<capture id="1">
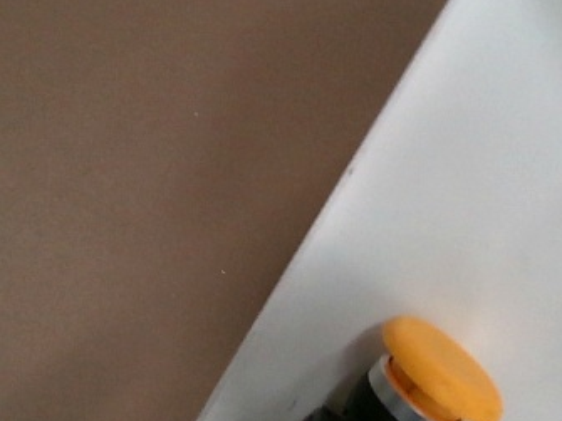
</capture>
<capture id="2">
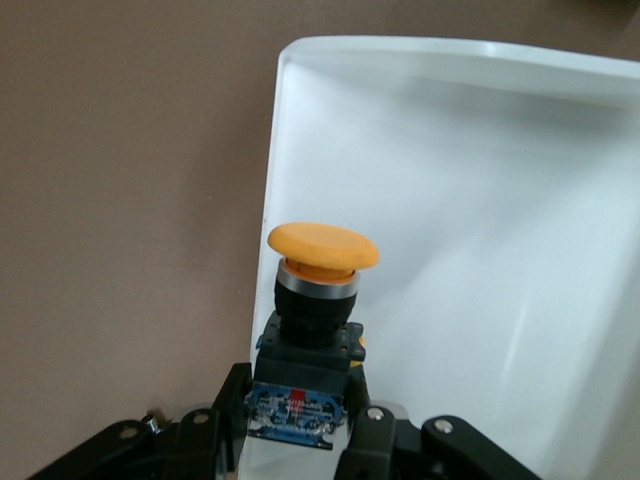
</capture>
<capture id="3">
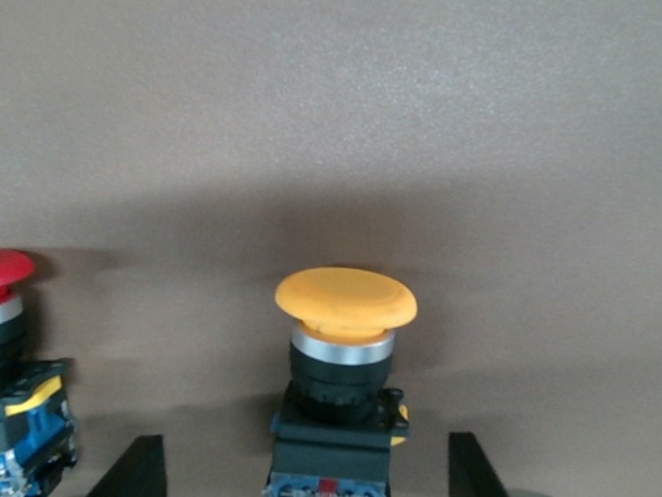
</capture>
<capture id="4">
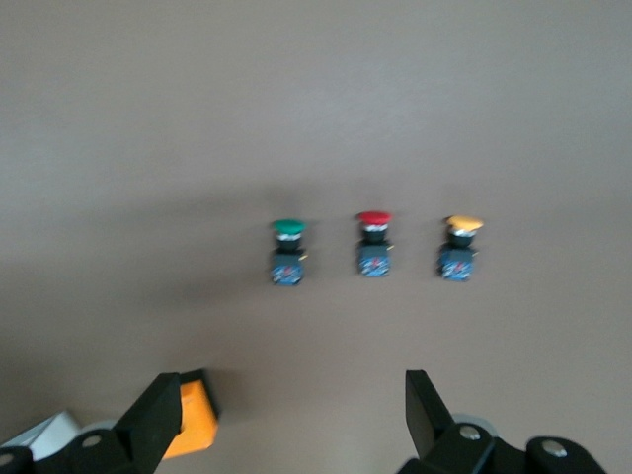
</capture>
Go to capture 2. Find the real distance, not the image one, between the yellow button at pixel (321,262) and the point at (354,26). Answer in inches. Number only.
12.7
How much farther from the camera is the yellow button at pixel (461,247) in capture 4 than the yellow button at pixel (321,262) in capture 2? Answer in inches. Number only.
14.1
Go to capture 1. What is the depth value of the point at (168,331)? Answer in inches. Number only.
16.7
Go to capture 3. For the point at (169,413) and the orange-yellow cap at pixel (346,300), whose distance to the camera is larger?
point at (169,413)
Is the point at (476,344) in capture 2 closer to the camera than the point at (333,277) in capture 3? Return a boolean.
False
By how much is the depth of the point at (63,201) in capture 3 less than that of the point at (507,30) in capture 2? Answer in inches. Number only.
8.3
